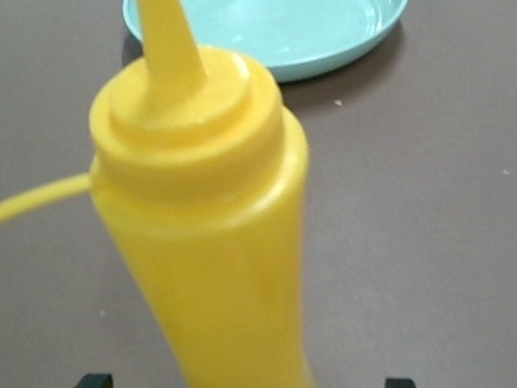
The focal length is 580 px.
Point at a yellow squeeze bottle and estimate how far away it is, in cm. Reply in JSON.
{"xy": [199, 170], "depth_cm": 10.3}
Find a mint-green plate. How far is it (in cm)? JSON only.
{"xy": [302, 0], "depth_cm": 42.9}
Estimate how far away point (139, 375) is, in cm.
23.3
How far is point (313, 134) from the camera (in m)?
0.332
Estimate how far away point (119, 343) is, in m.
0.243
